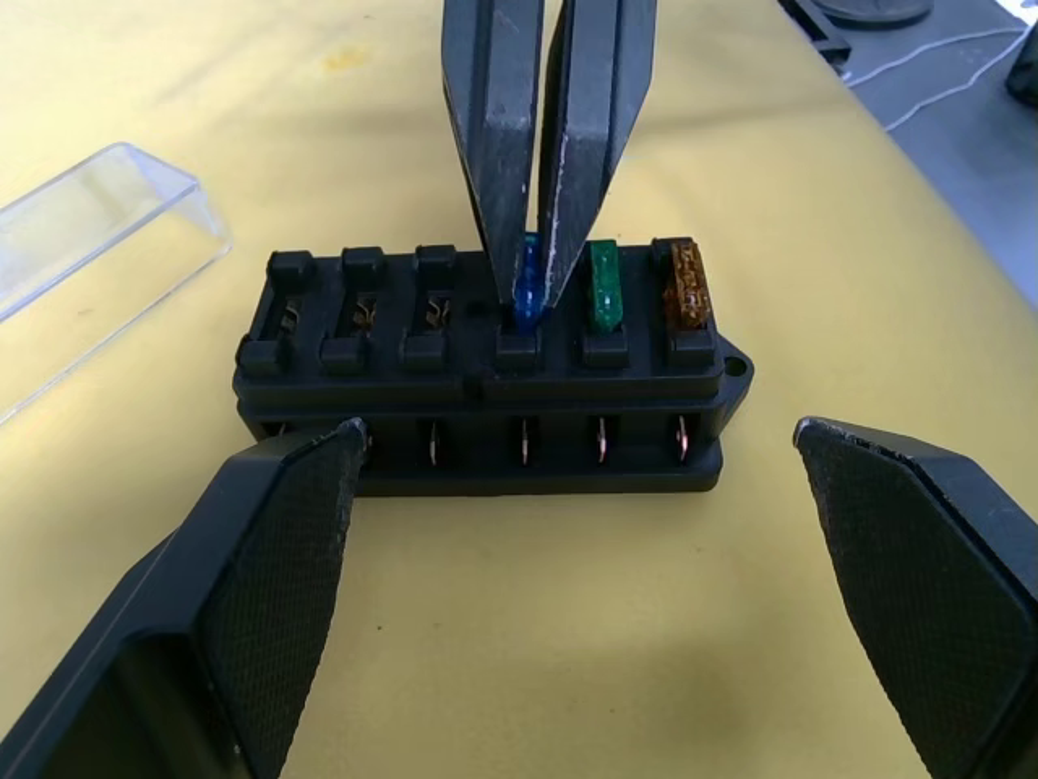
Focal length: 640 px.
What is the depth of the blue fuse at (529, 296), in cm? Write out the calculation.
True span ≈ 1.9 cm
Opposite edges: (529, 232), (529, 333)
Span in pixels = 333 − 232 = 101 px
Distance = focal length × true span / span in pixels = 640 × 1.9 / 101 = 12.0 cm
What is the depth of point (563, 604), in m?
0.111
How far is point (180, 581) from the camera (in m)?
0.059
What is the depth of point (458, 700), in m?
0.102
